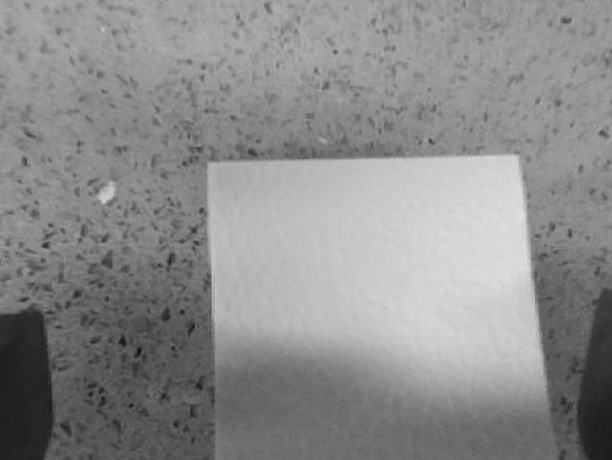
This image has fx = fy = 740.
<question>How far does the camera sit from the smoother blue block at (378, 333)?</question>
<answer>132 millimetres</answer>
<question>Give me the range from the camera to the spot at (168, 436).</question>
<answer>184 millimetres</answer>
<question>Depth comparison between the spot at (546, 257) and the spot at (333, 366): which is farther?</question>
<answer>the spot at (546, 257)</answer>
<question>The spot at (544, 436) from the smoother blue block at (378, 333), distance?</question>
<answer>33 millimetres</answer>
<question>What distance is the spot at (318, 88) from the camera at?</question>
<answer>205 millimetres</answer>
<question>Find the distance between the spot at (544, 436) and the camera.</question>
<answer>130 millimetres</answer>
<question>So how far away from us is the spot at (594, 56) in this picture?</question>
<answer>213 millimetres</answer>
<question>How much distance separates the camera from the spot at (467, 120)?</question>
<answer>206 millimetres</answer>
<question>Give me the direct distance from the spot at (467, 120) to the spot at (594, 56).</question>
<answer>44 millimetres</answer>
